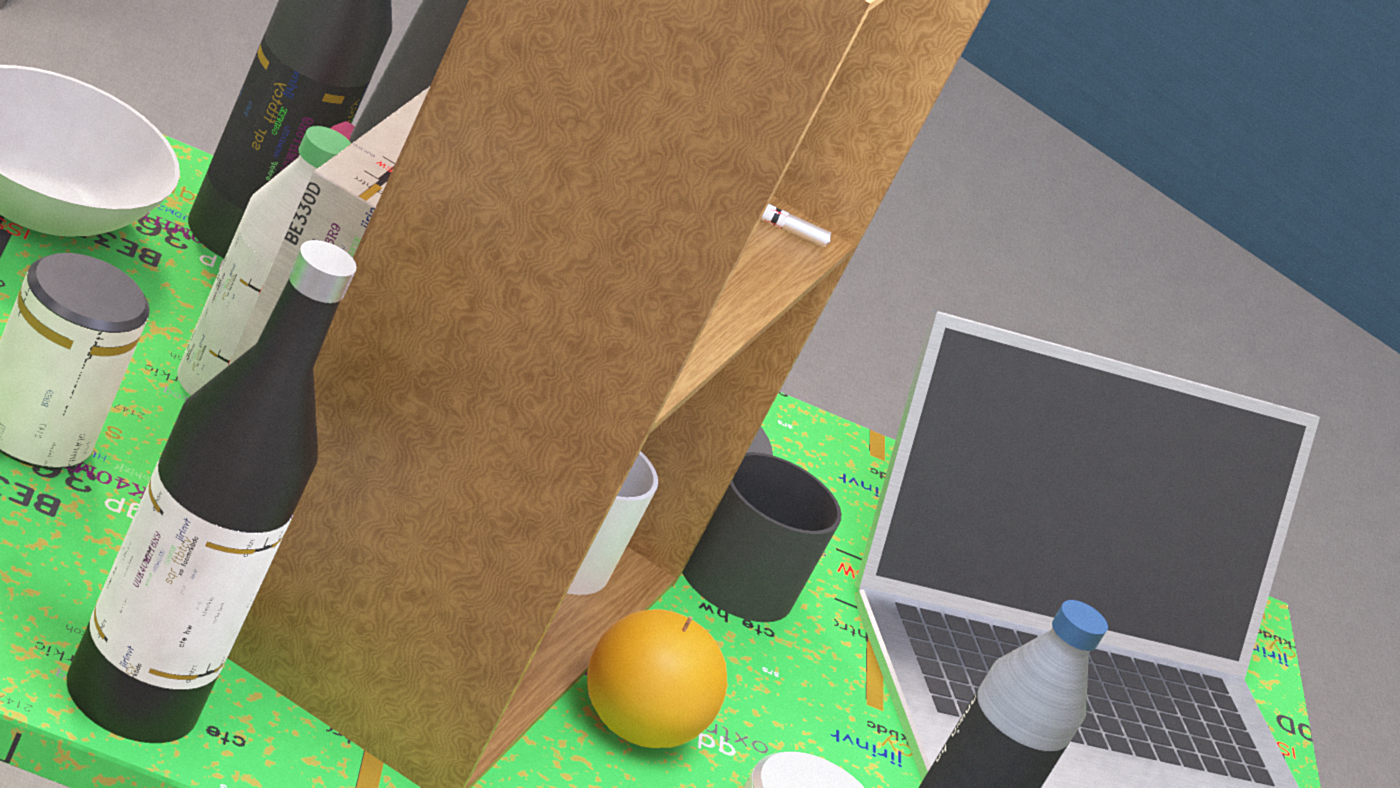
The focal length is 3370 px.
Measured from the camera, the bottle located at (x=1023, y=709) is 197 cm away.
The z-distance from the camera to the battery located at (x=796, y=226) is 201 cm.
For point (x=893, y=431) versus point (x=649, y=51), closer to the camera is point (x=649, y=51).
In camera coordinates, the can located at (x=65, y=357) has a depth of 194 cm.
Of point (x=1013, y=80) and point (x=545, y=458), the more remote from the camera is point (x=1013, y=80).
A straight line from the can located at (x=65, y=357) to point (x=893, y=431) would be 254 cm long.
From where the picture was taken, point (x=1111, y=155) is about 547 cm away.
Point (x=277, y=691) is at a depth of 191 cm.
